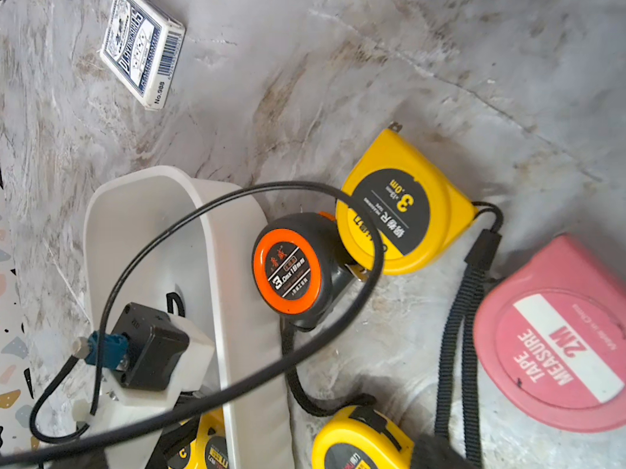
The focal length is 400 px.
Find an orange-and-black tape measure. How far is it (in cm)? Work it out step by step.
Location: (287, 268)
Opposite edges: (266, 225), (335, 300)
Apparent span = sqrt((335 - 266)^2 + (300 - 225)^2) = 102 px
Actual span ≈ 5.2 cm
Depth = focal length * actual span / apparent span = 400 * 5.2 / 102 = 20.4 cm
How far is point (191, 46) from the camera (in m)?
0.309
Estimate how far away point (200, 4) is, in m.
0.299
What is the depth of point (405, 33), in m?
0.197
